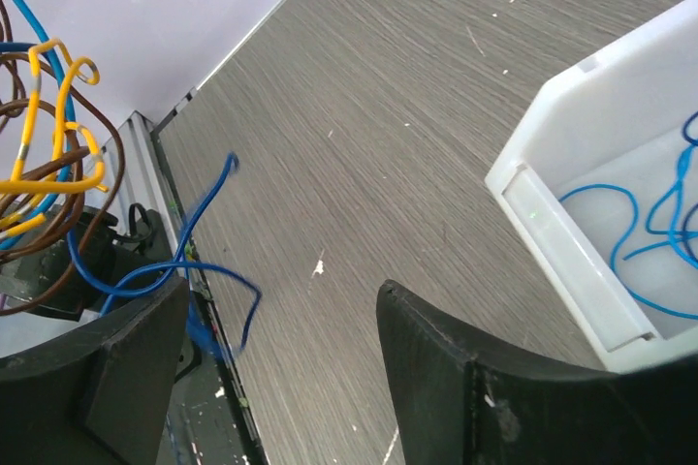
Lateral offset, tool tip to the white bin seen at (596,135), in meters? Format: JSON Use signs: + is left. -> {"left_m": -0.156}
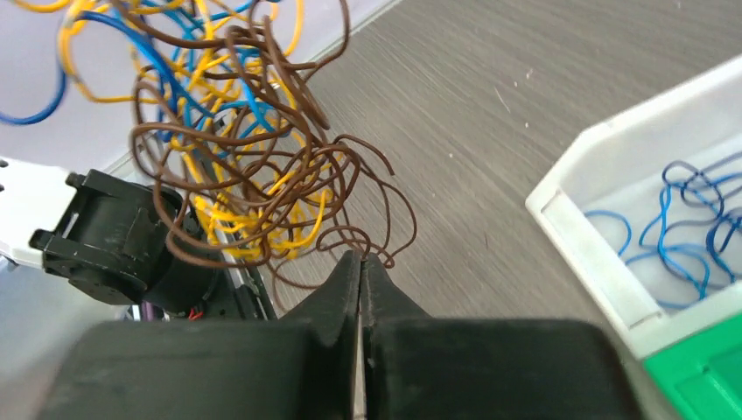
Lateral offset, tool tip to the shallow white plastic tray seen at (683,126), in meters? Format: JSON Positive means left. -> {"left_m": -0.211}
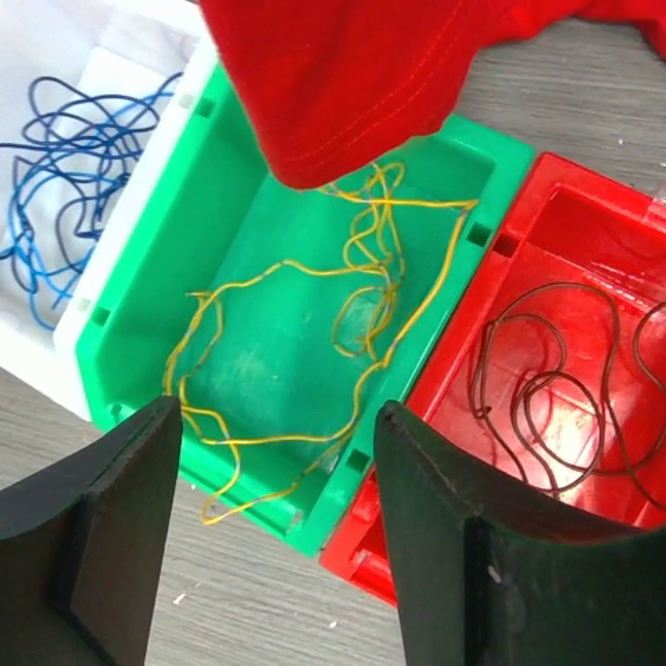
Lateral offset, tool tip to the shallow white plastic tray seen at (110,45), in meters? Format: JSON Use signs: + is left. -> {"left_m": 0.087}
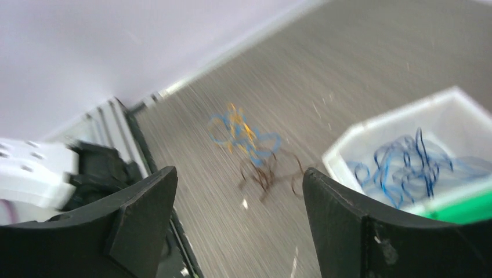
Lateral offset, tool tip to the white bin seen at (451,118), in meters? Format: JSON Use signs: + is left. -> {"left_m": -0.272}
